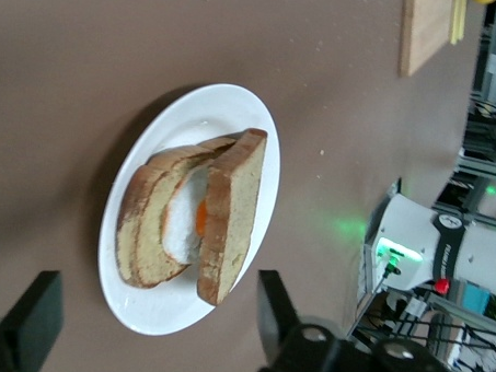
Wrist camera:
the small round white plate located at column 151, row 309 ahead of fingertips along the approach axis: 18 centimeters
the small round white plate located at column 151, row 309 left or right of hand: left
the egg slice located at column 183, row 220 distance from fingertips: 18 centimeters
